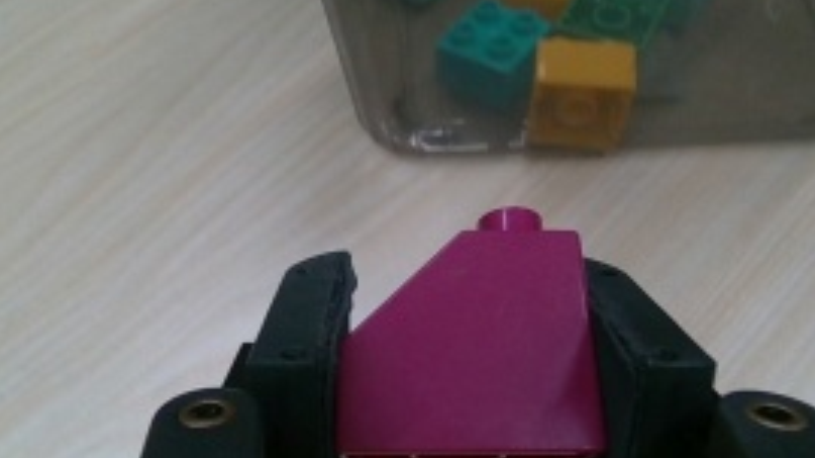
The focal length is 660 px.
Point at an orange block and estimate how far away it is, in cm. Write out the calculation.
Pixel: (583, 92)
Edges: (534, 94), (631, 94)
Size in pixels = 631 - 534 = 97 px
Physical size ≈ 3.1 cm
Distance from the camera = focal length * physical size / size in pixels = 660 * 3.1 / 97 = 21.1 cm
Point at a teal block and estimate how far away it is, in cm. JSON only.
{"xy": [486, 53], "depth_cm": 19.2}
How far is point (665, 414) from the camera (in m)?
0.073
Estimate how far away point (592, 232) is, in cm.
22.4
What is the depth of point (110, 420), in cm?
20.4
